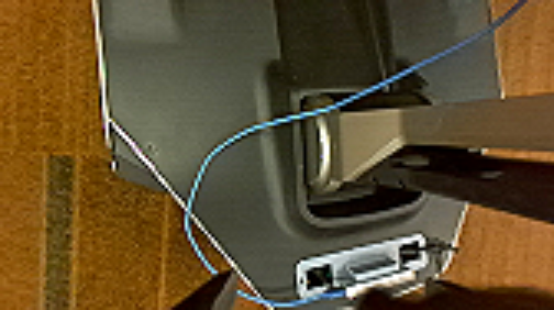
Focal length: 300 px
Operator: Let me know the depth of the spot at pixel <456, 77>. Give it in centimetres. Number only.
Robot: 51.4
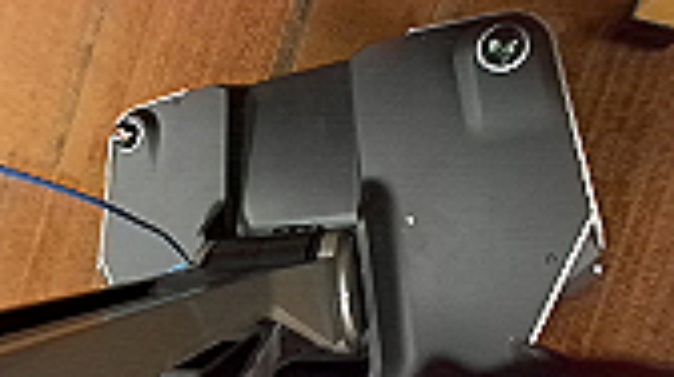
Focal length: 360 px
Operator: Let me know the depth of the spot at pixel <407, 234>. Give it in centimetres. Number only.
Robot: 40.4
